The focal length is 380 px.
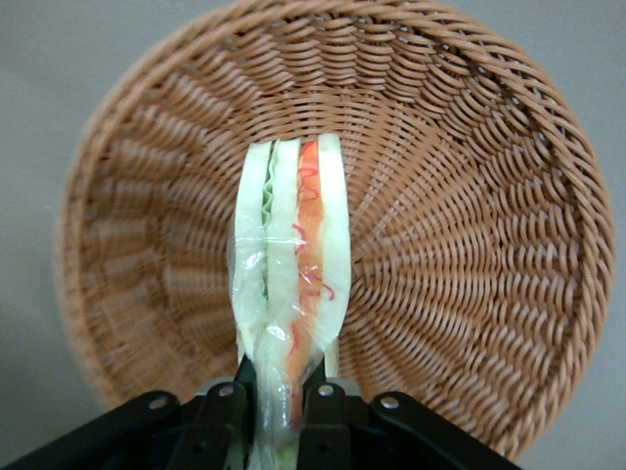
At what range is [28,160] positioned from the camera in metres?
0.25

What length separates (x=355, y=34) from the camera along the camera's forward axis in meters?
0.19

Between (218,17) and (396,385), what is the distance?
238 mm

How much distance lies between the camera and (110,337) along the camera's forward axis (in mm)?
220

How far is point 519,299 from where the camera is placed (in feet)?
0.74

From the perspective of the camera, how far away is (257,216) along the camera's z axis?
0.552 ft

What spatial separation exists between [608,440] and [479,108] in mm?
260

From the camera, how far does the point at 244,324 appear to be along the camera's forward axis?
14.6 centimetres

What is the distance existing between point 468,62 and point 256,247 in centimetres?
13.4

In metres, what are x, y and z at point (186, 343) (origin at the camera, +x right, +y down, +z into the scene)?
(-0.086, 0.069, 0.252)

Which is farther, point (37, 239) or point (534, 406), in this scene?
point (37, 239)

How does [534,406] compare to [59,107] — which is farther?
[59,107]

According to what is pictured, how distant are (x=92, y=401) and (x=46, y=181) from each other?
0.16 m

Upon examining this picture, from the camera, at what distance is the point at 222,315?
0.817 feet

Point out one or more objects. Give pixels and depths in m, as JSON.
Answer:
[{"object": "basket", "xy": [469, 246], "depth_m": 0.232}, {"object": "sandwich", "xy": [290, 284], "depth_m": 0.152}]

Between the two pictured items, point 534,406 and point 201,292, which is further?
point 201,292

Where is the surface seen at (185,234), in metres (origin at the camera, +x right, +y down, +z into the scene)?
(-0.083, -0.004, 0.241)

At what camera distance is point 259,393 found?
0.13 meters
